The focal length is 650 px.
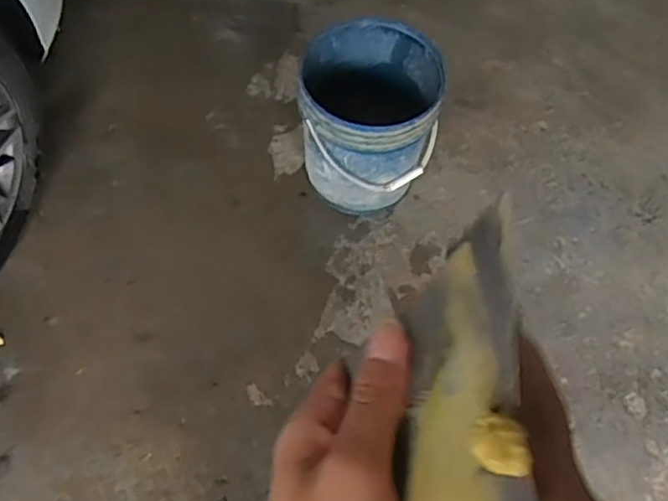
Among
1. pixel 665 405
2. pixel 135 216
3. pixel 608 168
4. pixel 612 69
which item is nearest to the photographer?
pixel 665 405

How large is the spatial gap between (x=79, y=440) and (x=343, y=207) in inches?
28.83

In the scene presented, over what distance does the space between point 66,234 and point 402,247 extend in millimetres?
746

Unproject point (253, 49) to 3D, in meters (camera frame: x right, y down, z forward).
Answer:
(-0.216, -0.538, 1.736)

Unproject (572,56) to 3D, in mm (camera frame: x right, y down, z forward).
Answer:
(654, -531, 1777)

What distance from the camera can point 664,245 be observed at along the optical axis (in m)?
1.447

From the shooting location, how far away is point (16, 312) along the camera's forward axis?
4.428ft

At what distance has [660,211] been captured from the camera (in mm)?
1477

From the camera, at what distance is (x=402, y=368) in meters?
0.245

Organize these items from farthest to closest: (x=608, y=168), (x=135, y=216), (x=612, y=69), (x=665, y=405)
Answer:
(x=612, y=69) → (x=608, y=168) → (x=135, y=216) → (x=665, y=405)

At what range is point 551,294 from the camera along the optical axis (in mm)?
1441

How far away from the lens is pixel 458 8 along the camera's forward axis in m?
1.818

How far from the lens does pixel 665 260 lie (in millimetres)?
1434

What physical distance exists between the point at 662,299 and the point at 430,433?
4.473 feet

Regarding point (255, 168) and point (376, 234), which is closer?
point (376, 234)

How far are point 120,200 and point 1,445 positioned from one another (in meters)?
0.569

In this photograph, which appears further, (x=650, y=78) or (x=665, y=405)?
(x=650, y=78)

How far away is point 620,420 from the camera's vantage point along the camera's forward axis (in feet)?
4.291

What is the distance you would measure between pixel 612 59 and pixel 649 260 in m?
0.667

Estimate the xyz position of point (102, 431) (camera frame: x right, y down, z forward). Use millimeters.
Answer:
(-448, 351, 1244)

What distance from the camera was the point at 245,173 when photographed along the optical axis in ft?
5.321

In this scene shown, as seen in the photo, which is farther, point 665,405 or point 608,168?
point 608,168

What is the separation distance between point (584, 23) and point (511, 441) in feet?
6.010
